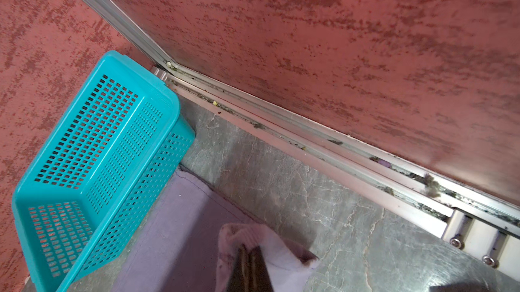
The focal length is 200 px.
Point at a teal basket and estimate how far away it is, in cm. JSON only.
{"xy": [101, 170], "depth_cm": 47.5}
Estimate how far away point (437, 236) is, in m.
0.24
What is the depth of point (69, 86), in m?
0.42
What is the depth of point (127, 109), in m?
0.47
